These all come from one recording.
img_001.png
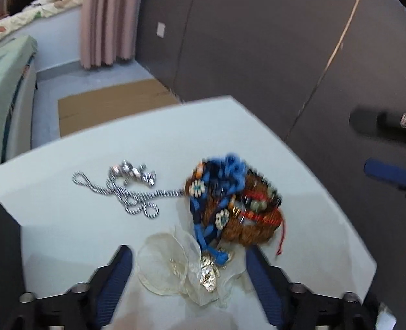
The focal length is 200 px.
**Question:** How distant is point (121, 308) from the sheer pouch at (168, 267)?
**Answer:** 0.050 m

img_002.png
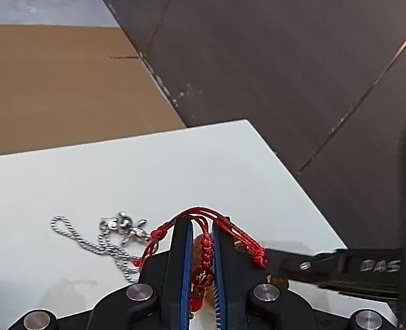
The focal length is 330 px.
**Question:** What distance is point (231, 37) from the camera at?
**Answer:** 0.876 m

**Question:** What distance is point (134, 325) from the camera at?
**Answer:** 0.072 m

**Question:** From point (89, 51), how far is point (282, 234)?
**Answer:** 1.058 m

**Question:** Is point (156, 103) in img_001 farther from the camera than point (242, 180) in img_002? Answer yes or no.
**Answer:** yes

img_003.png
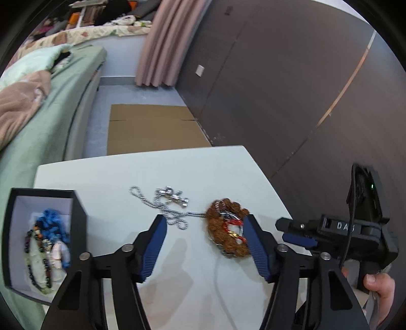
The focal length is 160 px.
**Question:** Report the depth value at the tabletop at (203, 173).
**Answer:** 0.274 m

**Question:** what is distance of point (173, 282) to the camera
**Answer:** 0.150 m

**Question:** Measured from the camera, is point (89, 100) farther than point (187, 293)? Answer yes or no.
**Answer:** yes

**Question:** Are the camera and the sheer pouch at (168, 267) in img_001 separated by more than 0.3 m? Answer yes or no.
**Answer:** no

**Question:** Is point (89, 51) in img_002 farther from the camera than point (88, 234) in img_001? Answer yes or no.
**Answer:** yes

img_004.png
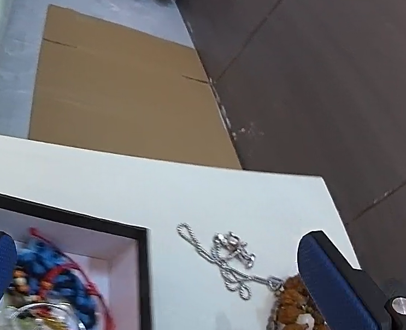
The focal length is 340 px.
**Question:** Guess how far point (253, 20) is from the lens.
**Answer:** 1.156 m

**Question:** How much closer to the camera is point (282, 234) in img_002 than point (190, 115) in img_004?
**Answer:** 0.831 m

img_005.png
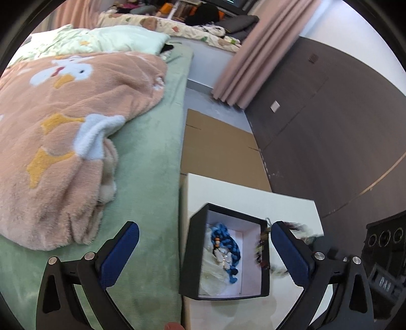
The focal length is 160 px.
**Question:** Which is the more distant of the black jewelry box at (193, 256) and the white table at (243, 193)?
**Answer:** the white table

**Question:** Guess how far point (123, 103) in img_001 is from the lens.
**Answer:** 1.014 m

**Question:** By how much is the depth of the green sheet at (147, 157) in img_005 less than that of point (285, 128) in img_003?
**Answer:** 0.337 m

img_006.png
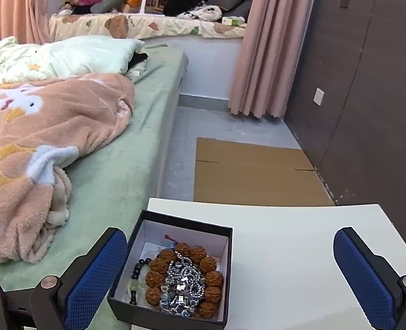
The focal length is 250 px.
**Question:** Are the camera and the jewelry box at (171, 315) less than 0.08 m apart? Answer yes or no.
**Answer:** no

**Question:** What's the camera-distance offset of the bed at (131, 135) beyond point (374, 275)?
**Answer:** 0.463 m

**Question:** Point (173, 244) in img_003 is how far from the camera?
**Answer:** 0.181 m

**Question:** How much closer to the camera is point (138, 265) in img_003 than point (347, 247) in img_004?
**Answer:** 0.357 m

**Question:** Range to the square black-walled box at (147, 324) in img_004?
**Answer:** 0.172 m

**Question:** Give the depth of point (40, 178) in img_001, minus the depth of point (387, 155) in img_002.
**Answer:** -0.449 m

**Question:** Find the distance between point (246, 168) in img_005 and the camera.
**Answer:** 1.094 m

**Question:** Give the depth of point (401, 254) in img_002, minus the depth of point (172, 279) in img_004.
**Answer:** -0.124 m

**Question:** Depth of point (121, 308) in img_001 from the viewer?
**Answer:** 0.107 m

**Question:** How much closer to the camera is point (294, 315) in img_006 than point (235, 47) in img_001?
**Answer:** 0.459 m

